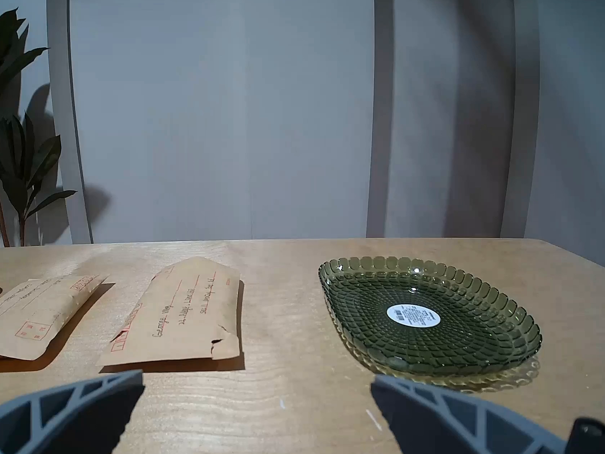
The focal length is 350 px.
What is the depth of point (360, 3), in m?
1.25
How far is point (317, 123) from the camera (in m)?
1.41
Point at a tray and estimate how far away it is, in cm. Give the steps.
Position in the image: (455, 325)
Endpoints: (331, 315), (533, 320)
Apparent span = sqrt((533 - 331)**2 + (320 - 315)**2) = 202 px
True span ~ 15.5 cm
Distance = focal length * true span / apparent span = 350 * 15.5 / 202 = 26.9 cm
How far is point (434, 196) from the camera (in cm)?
170.8
